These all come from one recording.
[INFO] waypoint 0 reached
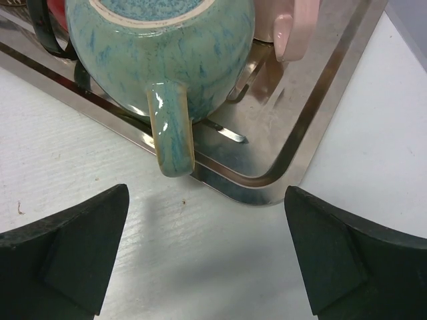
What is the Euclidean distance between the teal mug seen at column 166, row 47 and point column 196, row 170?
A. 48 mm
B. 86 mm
B
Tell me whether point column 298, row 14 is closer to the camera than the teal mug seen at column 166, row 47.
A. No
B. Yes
A
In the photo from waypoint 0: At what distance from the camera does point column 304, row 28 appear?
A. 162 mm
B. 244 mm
A
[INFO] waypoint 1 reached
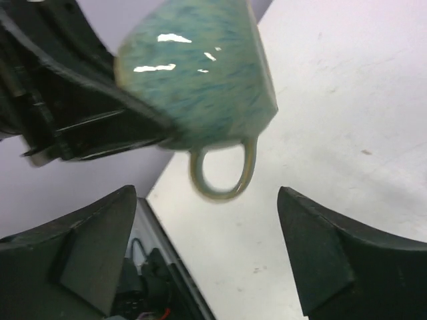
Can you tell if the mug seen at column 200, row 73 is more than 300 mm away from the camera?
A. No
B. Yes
A
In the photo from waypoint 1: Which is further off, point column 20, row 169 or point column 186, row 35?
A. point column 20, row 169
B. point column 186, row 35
A
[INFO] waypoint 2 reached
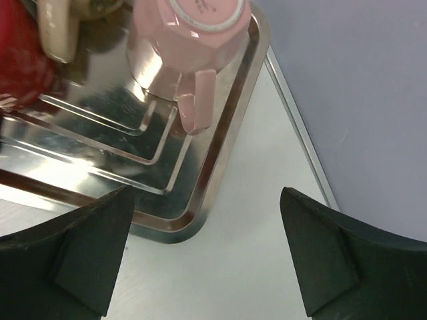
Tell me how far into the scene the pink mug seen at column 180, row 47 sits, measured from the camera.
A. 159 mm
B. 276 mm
A
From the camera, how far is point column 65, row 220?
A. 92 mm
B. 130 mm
A
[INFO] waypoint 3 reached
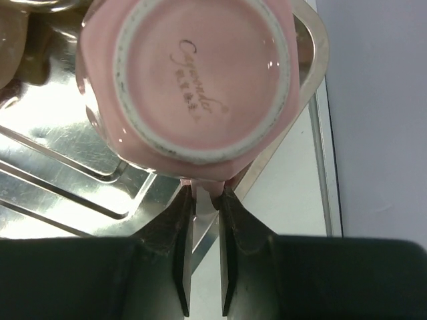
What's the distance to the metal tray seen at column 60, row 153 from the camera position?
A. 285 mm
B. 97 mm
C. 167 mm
C
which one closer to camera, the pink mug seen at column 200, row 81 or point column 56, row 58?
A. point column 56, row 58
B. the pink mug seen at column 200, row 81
B
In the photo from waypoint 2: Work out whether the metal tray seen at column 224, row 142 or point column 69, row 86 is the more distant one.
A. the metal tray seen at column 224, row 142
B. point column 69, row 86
A
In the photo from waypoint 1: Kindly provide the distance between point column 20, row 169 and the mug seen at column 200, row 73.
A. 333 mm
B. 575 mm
B
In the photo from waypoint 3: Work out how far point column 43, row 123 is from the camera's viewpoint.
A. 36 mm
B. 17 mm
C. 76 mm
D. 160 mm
D
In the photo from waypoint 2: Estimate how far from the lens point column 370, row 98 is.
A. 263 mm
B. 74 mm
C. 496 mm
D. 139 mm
A
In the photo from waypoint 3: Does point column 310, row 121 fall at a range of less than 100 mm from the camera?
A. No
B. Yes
A
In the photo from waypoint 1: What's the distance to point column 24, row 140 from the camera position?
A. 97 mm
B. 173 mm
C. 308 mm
B
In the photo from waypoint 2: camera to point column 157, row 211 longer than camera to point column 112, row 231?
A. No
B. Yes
B
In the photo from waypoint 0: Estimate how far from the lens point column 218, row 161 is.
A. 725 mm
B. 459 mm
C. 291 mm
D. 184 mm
D
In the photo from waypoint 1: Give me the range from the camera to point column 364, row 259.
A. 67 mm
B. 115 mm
A
